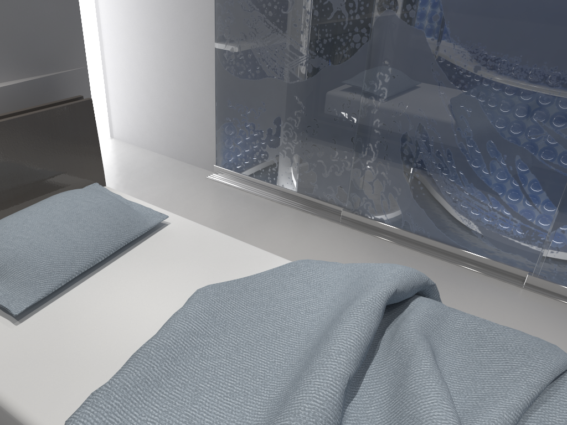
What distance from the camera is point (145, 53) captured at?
3437 millimetres

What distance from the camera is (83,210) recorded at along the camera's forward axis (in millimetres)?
1813

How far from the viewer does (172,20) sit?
10.5ft

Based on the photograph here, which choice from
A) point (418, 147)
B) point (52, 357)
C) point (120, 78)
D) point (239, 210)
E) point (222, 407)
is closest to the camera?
point (222, 407)

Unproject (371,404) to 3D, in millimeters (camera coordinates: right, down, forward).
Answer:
(225, 493, 1259)

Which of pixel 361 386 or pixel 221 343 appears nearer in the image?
pixel 361 386

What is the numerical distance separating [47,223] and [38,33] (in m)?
0.93

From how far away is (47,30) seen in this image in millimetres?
2134

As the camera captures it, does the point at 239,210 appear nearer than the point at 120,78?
Yes

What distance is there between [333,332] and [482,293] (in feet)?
4.68

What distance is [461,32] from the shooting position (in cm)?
226

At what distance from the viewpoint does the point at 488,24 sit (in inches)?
86.2

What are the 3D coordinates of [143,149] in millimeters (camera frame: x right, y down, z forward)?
(-1090, -494, 3829)

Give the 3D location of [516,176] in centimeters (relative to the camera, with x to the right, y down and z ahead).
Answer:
(113, -17, 238)

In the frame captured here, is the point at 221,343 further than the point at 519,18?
No

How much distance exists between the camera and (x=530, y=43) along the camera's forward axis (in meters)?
2.13

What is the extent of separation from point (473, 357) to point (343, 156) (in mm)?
1660

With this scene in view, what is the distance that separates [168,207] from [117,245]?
125 cm

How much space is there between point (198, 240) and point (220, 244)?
0.09 meters

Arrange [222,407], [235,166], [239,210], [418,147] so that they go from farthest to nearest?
[235,166], [239,210], [418,147], [222,407]

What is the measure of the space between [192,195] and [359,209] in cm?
108

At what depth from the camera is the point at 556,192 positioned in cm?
231

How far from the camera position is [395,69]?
2.49 meters
